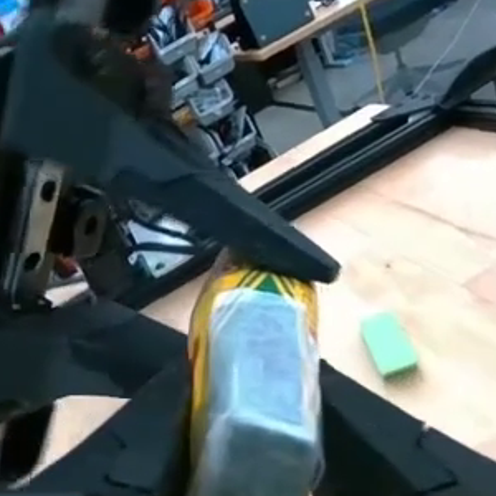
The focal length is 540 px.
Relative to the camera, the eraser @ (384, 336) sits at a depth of 316 mm.
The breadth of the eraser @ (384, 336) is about 24 mm.
